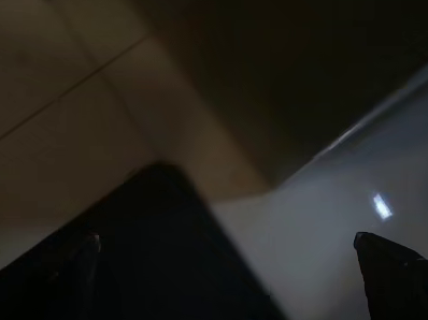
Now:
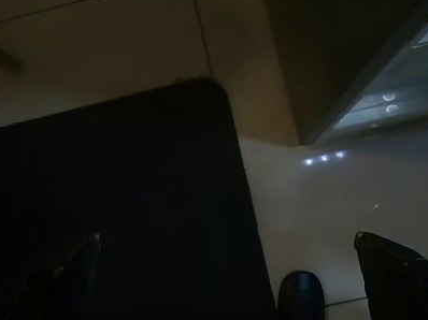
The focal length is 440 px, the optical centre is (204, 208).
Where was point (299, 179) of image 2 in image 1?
[280, 221]
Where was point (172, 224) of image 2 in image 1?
[182, 314]
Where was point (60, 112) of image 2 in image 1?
[28, 249]
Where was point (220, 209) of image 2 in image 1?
[221, 280]
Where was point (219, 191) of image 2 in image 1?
[213, 263]
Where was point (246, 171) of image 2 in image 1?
[230, 233]
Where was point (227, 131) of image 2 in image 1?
[196, 203]
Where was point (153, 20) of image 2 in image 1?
[83, 127]
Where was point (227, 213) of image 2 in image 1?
[229, 280]
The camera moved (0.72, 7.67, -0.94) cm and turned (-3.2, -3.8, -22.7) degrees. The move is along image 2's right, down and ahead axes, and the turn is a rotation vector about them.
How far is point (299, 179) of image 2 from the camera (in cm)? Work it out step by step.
Match in image 1: (280, 221)
Lens distortion: small
Corrected for the turn = (280, 221) rotated by (3.2, 3.8, 22.7) degrees = (303, 231)
Disparity in y = 231 - 179 = 52 px
Pixels from centre = 231 - 208 = 23 px
Depth = (focal length · move down - pixels from centre · move ahead) / disparity = (440 · 7.67 - 23 · (-0.94)) / 52 = (3374.8 - (-21.62)) / 52 = 3396.42 / 52 = 65.3 cm
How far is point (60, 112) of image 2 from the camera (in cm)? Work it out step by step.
Match in image 1: (28, 249)
Lens distortion: small
Corrected for the turn = (28, 249) rotated by (3.2, 3.8, 22.7) degrees = (63, 161)
Disparity in y = 161 - 112 = 49 px
Pixels from centre = 161 - 208 = -47 px
Depth = (focal length · move down - pixels from centre · move ahead) / disparity = (440 · 7.67 - (-47) · (-0.94)) / 49 = (3374.8 - 44.18) / 49 = 3330.62 / 49 = 68.0 cm
